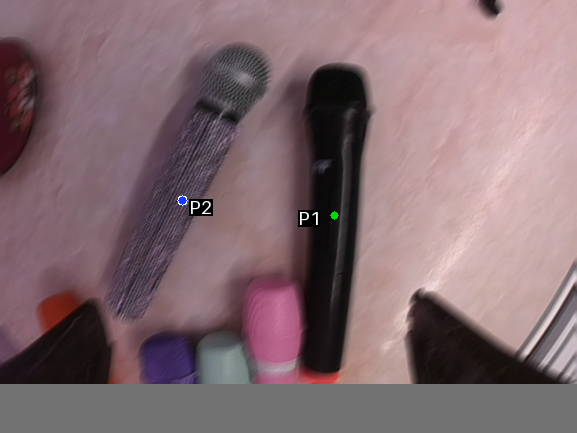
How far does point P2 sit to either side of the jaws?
52 mm to the left.

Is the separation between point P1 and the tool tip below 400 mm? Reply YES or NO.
YES.

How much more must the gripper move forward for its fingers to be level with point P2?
149 mm.

